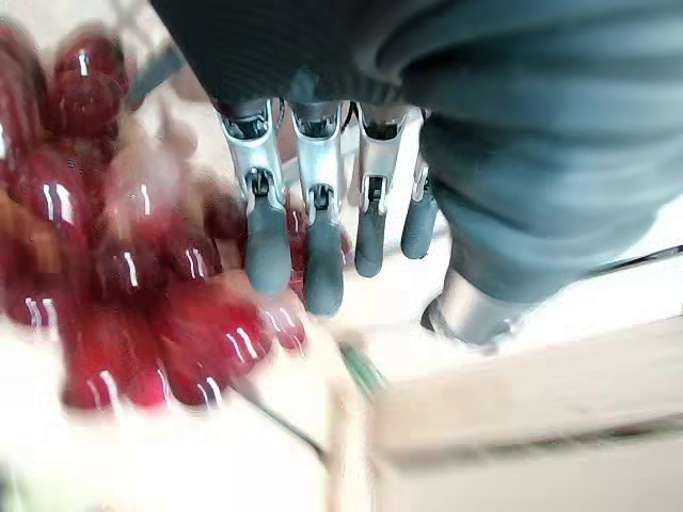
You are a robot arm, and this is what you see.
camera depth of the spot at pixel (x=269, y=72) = 7 centimeters
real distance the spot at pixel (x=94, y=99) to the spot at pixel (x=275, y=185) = 8 centimeters
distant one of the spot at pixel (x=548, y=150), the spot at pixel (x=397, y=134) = The spot at pixel (x=397, y=134)
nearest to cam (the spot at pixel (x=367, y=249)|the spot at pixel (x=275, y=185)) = The spot at pixel (x=275, y=185)
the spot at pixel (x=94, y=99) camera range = 12 centimeters
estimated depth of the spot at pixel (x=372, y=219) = 14 centimeters
